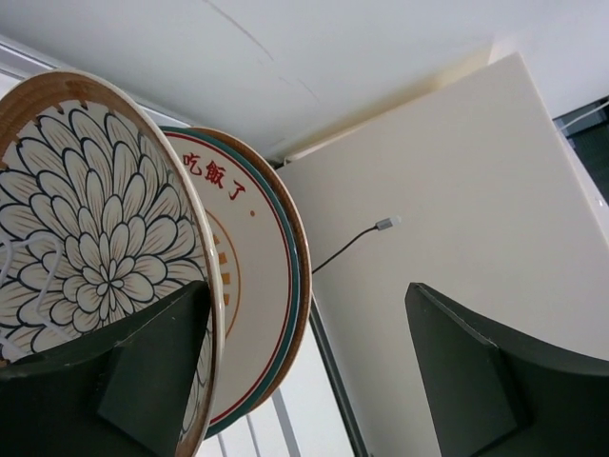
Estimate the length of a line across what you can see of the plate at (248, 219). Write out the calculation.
Physical size ≈ 15.1 cm
Edge pixels: (222, 144), (260, 397)
Size in pixels = √((260 - 222)² + (397 - 144)²) = 256 px
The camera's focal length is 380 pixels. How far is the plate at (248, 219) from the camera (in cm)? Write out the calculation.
Depth = focal length · physical size / size in pixels = 380 · 15.1 / 256 = 22.4 cm
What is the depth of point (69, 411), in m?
0.063
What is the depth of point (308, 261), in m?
0.214
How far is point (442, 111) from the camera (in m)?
0.796
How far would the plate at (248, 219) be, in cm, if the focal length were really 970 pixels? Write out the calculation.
Depth = focal length · physical size / size in pixels = 970 · 15.1 / 256 = 57.2 cm
